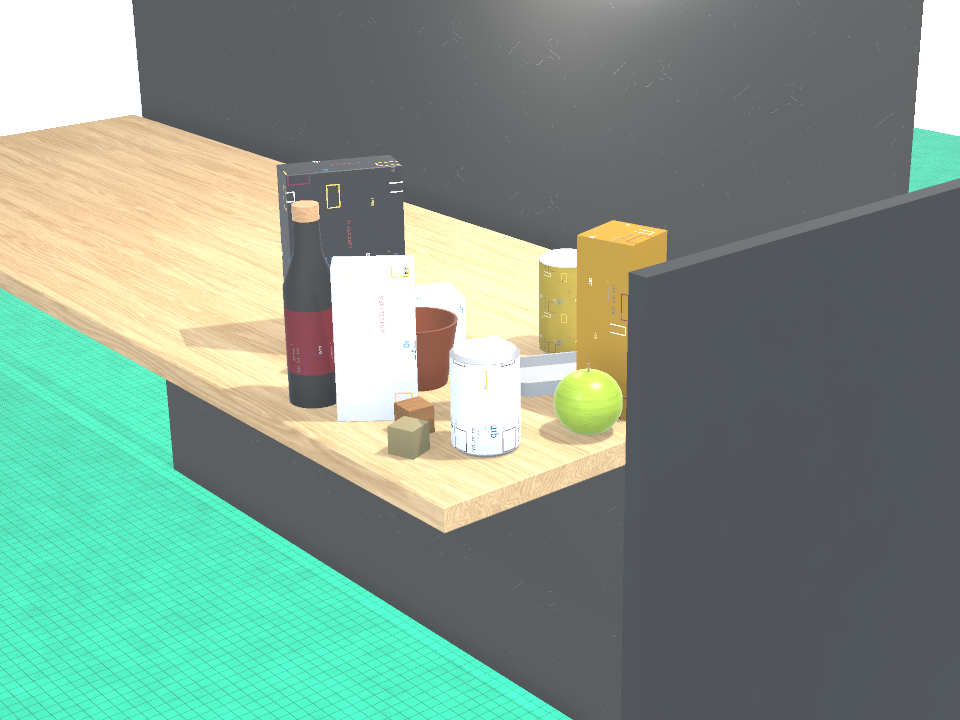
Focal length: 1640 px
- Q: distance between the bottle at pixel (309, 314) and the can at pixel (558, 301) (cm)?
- It comes to 32 cm.
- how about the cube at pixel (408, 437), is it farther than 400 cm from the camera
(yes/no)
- No.
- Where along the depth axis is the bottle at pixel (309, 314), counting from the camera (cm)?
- Around 181 cm.
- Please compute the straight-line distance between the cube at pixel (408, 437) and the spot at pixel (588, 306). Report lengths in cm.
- They're about 25 cm apart.
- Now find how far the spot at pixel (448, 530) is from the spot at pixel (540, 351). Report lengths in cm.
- About 44 cm apart.
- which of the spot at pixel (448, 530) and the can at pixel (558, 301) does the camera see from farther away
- The can at pixel (558, 301) is the farther one.
